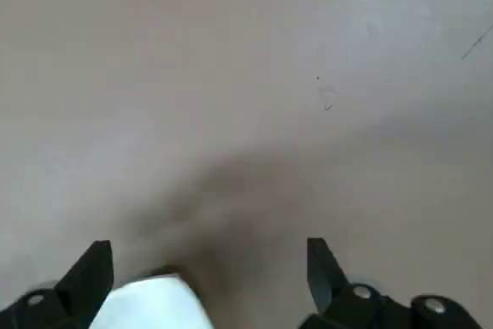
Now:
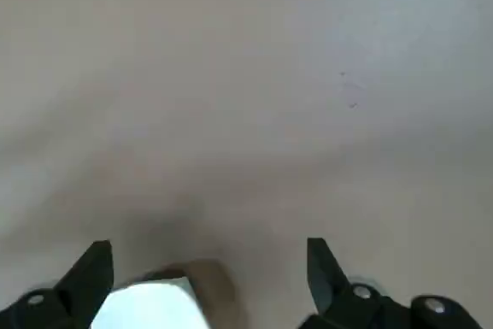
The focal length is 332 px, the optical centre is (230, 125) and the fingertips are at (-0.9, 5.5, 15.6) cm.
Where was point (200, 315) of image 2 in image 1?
[199, 311]
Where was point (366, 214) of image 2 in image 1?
[355, 211]
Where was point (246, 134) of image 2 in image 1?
[235, 136]
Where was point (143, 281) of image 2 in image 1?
[143, 278]
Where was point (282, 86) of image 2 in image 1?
[264, 90]
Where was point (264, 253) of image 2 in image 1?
[259, 251]
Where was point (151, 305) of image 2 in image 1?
[151, 300]
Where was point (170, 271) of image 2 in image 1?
[168, 267]
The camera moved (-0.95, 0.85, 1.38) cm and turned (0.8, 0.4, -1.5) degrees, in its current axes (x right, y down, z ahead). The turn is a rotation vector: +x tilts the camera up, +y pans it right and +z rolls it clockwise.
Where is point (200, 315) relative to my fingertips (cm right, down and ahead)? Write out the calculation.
Same point in image 1: (199, 311)
Lens distortion: small
Corrected for the turn = (199, 311) rotated by (-0.8, -0.4, 1.5) degrees = (191, 316)
Shift in x = 191 - 200 = -9 px, too small to triangulate
Depth by eye ≈ 30.5 cm
Right of the camera ≈ -2.8 cm
Down from the camera ≈ 17.7 cm
Offset = (right, down, depth) - fingertips = (-2.8, 17.7, 30.5) - (-0.9, 5.5, 15.6) = (-1.9, 12.2, 14.9) cm
Is that point where the fingertips would close? no
